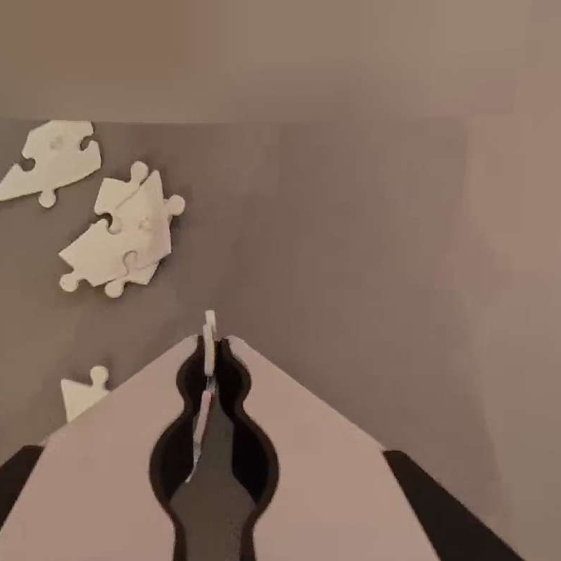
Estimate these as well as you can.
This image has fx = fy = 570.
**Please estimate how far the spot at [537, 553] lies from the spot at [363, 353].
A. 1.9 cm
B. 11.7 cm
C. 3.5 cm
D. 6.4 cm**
D

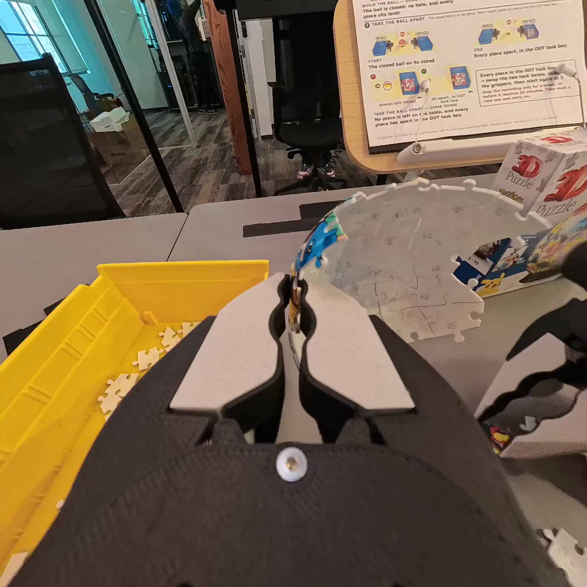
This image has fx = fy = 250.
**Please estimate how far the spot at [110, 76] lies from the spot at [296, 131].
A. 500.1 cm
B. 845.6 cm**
A

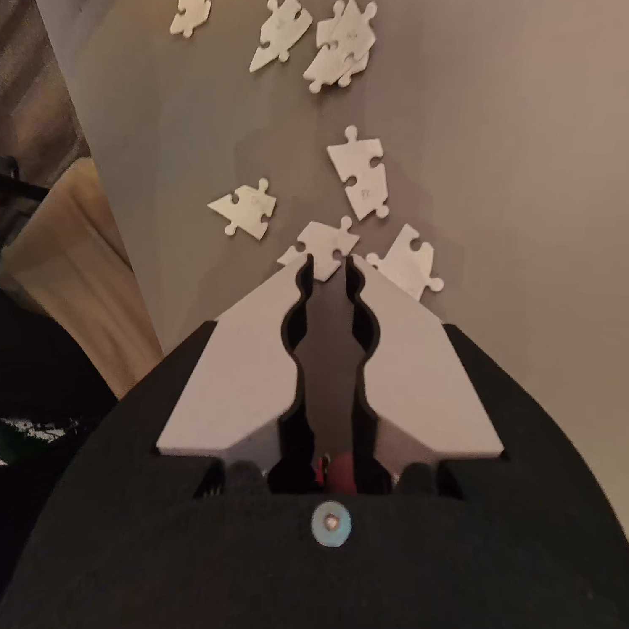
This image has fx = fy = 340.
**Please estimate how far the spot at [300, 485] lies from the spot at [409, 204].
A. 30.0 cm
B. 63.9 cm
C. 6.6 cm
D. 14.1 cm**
D

